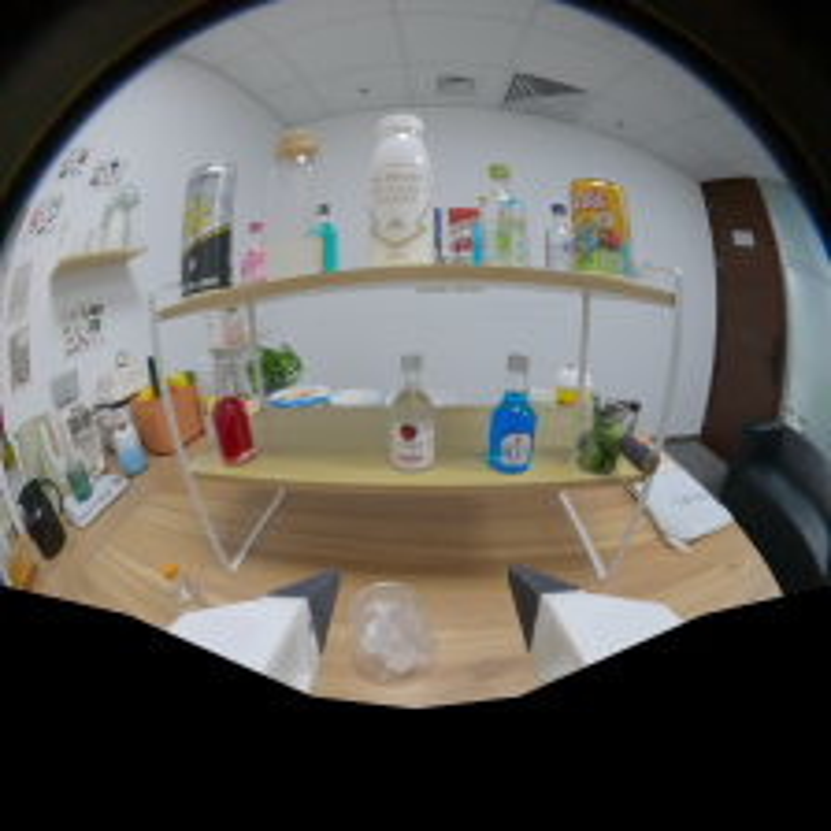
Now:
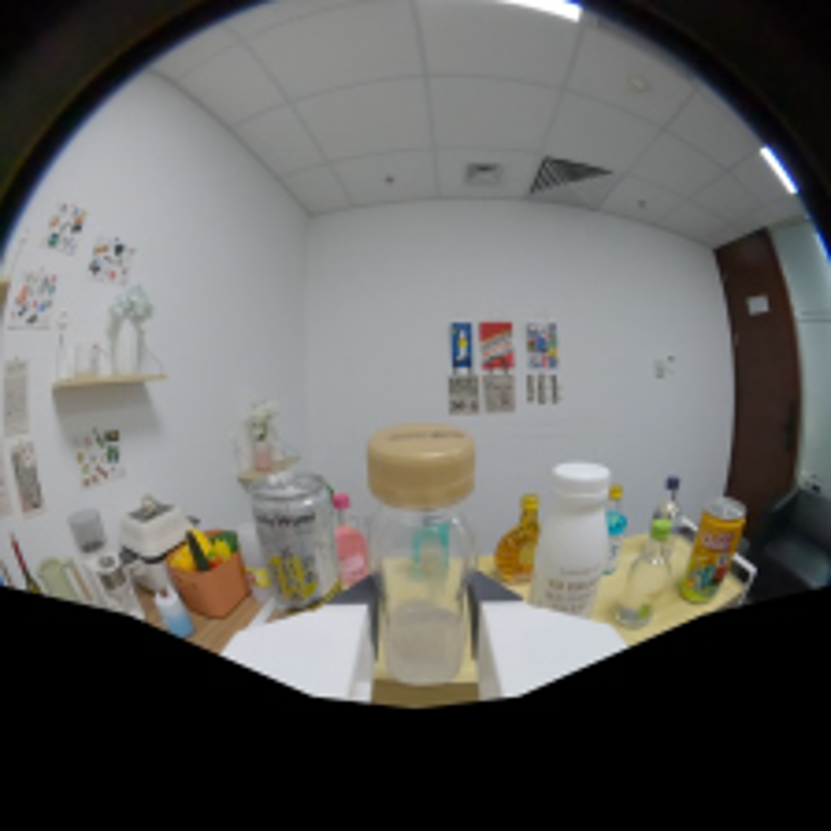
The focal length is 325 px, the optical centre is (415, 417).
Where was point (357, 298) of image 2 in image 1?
[330, 190]
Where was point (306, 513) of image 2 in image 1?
[217, 173]
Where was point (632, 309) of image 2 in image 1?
hidden
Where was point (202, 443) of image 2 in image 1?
hidden
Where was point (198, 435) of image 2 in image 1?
hidden
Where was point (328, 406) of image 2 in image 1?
hidden
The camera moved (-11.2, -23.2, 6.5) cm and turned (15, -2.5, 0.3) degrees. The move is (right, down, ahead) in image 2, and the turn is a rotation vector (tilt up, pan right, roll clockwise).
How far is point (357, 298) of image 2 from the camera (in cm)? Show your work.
Match in image 1: (330, 190)
Lens distortion: too large to triangulate
Estimated depth ≈ 198.7 cm
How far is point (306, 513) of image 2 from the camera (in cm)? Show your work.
Match in image 1: (217, 173)
Lens distortion: too large to triangulate
Estimated depth ≈ 18.5 cm
